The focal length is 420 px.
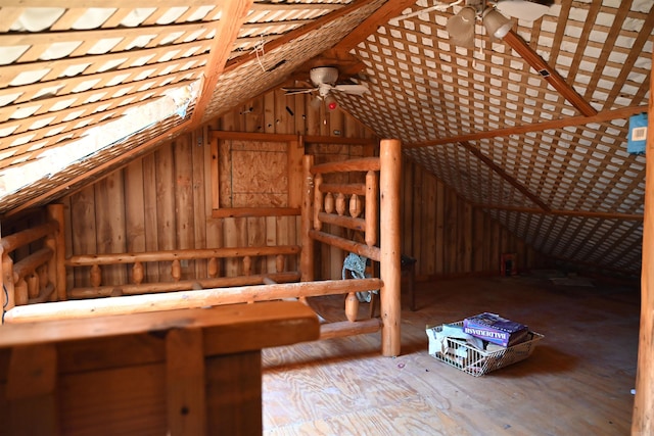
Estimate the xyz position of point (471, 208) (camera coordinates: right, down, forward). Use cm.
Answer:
(212, -14, 609)

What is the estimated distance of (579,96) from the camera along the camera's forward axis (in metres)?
2.90

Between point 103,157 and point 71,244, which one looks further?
point 71,244

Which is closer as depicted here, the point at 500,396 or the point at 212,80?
the point at 212,80

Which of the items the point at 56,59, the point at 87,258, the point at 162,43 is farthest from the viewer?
the point at 87,258

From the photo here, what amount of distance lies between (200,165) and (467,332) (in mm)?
3319

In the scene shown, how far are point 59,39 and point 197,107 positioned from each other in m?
1.78

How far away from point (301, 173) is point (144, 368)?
4486 millimetres

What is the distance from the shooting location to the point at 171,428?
66cm

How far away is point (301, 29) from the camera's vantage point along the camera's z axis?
7.72 feet

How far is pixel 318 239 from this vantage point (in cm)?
438

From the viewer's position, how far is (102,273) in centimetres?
438

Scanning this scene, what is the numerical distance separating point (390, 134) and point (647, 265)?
3714 millimetres

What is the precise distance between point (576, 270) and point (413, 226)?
2627 millimetres

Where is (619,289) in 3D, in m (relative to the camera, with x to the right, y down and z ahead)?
(3.76, 0.92, 5.32)

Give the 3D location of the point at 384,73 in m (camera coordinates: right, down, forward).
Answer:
(0.56, -1.40, 4.01)

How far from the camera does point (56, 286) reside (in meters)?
3.83

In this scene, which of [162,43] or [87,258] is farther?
[87,258]

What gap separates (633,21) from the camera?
2.19 meters

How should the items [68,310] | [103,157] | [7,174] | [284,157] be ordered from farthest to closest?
[284,157] → [103,157] → [68,310] → [7,174]

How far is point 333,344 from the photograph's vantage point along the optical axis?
3459 millimetres

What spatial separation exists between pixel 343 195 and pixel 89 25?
10.1 feet

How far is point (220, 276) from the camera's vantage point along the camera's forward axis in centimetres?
483
